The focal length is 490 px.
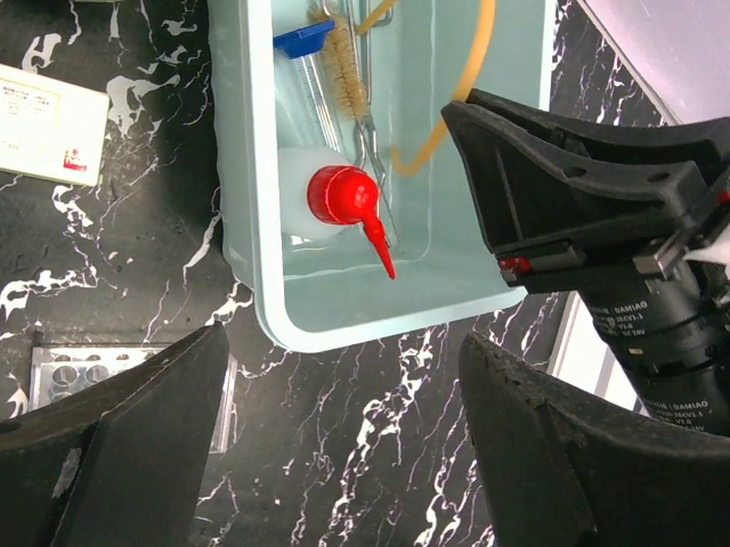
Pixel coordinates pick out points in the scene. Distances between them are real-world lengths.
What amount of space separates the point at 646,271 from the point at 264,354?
1.008 ft

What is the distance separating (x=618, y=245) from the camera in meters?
0.20

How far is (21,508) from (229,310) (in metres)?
0.34

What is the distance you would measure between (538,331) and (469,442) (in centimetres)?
16.2

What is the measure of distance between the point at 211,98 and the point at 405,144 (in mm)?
169

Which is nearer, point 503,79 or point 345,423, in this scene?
point 503,79

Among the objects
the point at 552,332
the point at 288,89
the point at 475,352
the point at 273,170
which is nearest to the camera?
the point at 475,352

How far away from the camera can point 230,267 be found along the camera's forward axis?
38.4 centimetres

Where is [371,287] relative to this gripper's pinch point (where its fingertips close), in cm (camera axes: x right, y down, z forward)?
(1.2, -0.9, 20.6)

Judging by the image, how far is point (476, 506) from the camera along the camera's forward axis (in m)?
0.61

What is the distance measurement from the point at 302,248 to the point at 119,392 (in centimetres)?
32.6

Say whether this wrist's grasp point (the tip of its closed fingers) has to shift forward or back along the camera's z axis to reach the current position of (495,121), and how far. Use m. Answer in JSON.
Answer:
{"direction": "forward", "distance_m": 0.086}

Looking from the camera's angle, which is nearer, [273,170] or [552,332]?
[273,170]

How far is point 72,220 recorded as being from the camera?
0.32 m

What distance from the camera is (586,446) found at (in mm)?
71

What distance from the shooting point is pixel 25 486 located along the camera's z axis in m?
0.06

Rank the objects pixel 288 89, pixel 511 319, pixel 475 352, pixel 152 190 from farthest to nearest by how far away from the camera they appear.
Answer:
1. pixel 511 319
2. pixel 288 89
3. pixel 152 190
4. pixel 475 352

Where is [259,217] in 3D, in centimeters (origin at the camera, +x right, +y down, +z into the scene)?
(-5.2, -2.8, 24.1)

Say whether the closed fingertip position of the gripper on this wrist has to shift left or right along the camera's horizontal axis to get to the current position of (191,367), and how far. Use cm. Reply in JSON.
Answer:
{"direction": "left", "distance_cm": 3.4}

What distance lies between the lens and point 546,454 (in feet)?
0.28

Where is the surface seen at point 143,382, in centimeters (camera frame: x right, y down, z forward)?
(-4.4, 2.2, 9.6)

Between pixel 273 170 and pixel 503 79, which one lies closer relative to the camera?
pixel 273 170

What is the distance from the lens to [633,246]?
19.6 centimetres

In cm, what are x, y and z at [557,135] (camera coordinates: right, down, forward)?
(8.9, -6.4, 23.1)

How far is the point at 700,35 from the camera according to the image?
569 millimetres

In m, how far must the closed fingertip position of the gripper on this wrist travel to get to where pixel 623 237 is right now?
0.12

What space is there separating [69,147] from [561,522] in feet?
1.02
